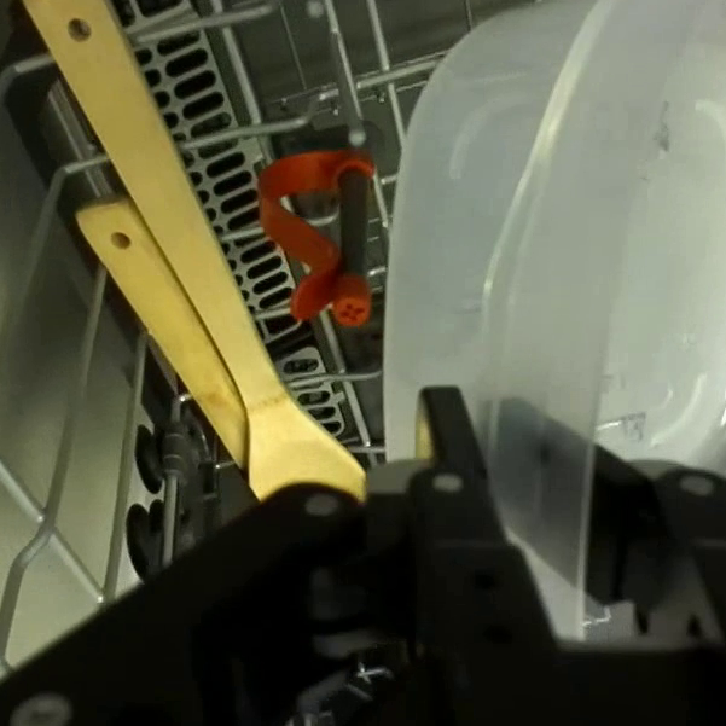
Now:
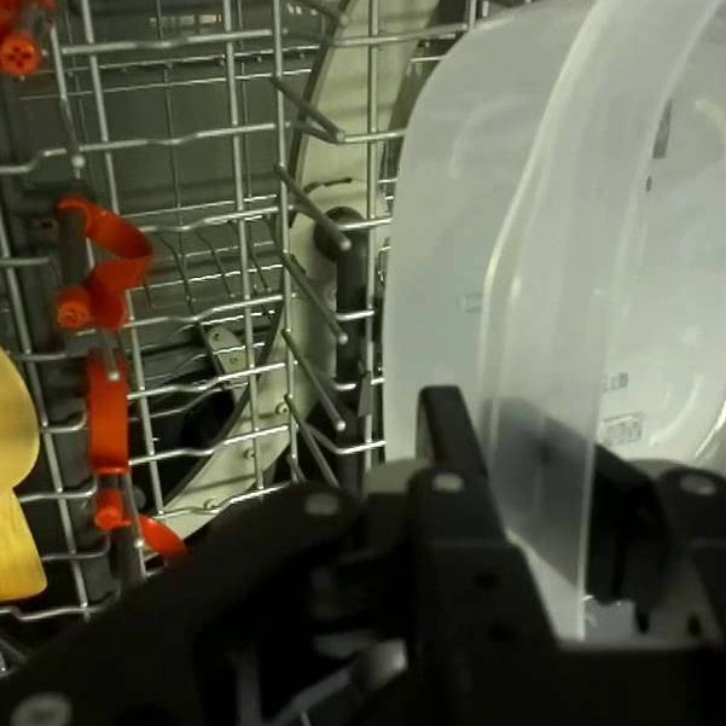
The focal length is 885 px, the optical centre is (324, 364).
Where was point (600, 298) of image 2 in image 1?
moved
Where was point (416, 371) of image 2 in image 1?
moved
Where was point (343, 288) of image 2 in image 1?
hidden
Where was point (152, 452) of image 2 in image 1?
hidden
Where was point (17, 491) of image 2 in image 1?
hidden
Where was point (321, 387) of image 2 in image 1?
hidden
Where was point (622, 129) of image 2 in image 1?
moved
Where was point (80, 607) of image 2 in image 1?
hidden
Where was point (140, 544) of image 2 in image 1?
hidden
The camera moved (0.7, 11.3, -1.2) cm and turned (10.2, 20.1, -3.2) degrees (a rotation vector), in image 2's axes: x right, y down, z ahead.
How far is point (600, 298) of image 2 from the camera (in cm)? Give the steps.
In image 1: it moved, so can't triangulate
Estimated depth ≈ 13.6 cm
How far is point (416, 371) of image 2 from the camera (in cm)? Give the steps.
In image 1: it moved, so can't triangulate
Estimated depth ≈ 20.2 cm
